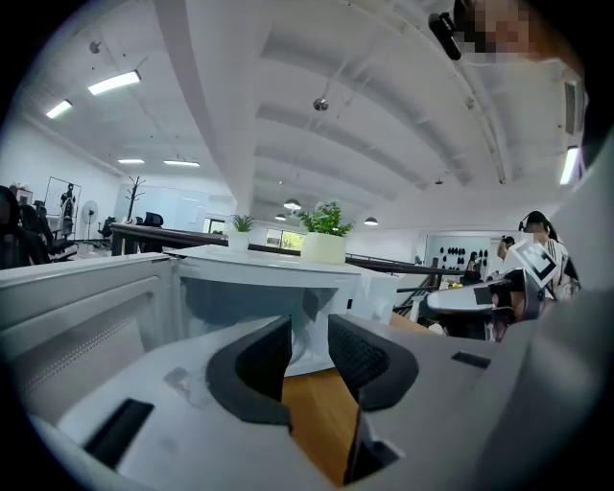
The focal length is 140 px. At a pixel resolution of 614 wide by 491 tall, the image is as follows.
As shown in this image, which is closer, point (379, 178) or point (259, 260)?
point (259, 260)

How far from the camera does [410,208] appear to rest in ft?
15.700

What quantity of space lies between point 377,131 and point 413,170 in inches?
72.26

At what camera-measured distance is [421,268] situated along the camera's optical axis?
1170mm

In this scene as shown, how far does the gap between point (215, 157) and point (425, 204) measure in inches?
246.39

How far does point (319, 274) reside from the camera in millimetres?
252

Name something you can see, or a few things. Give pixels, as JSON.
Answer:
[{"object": "microwave", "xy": [269, 287]}]

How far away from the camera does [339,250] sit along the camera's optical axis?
0.378m

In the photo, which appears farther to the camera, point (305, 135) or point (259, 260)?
point (305, 135)

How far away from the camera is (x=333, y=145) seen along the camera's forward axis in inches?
124.11

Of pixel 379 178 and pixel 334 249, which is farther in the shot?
pixel 379 178

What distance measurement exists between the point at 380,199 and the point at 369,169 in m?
2.000

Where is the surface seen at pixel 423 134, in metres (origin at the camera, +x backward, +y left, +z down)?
(-1.996, -2.276, -2.211)

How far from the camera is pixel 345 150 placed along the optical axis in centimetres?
326.5

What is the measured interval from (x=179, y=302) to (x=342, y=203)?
6043 mm

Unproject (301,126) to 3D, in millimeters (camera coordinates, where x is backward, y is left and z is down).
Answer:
(-2667, 157, -2650)

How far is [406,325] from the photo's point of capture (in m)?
0.540

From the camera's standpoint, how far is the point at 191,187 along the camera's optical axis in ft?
12.036
